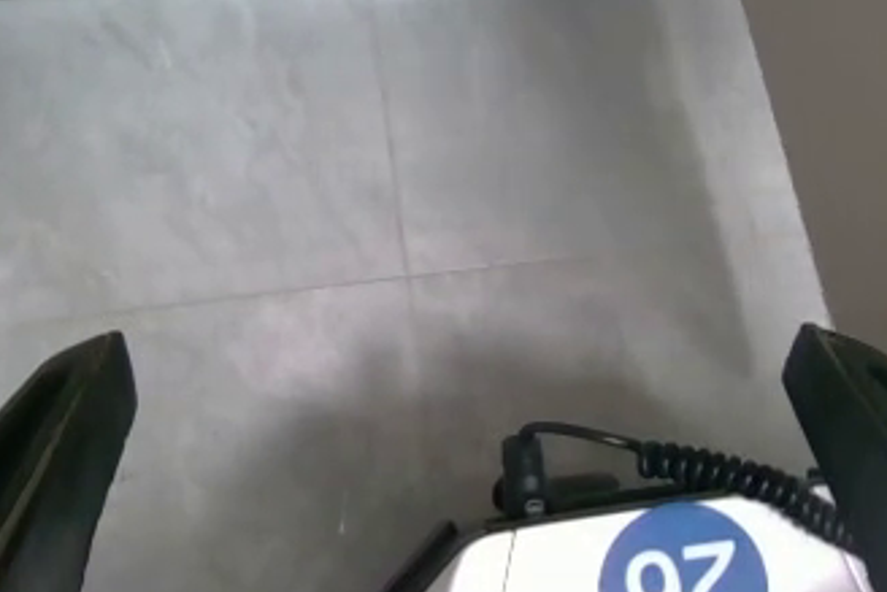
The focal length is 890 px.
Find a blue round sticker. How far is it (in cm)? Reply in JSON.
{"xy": [682, 569], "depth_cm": 47.5}
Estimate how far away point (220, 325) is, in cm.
72.0
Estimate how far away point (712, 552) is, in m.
0.477
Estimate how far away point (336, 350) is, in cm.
72.8
